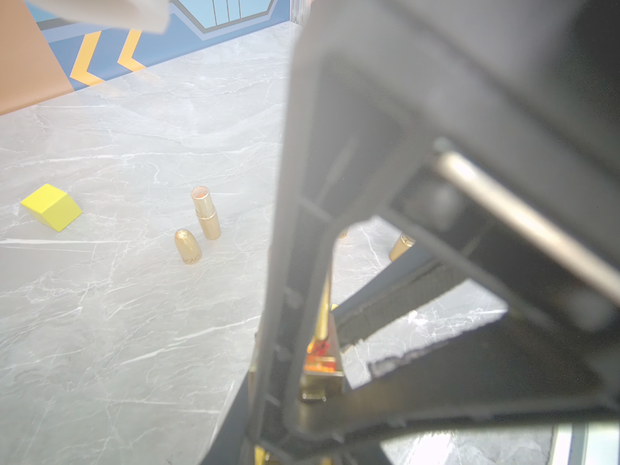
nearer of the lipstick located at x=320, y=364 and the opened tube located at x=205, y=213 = The lipstick
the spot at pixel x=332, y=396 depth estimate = 6.9 cm
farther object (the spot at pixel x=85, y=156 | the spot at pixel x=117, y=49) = The spot at pixel x=117, y=49
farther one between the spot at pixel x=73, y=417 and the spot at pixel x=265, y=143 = The spot at pixel x=265, y=143
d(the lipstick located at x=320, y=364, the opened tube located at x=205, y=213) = 21.1 cm
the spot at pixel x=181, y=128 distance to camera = 37.7 cm
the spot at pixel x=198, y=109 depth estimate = 40.9 cm
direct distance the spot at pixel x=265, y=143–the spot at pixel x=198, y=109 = 13.6 cm
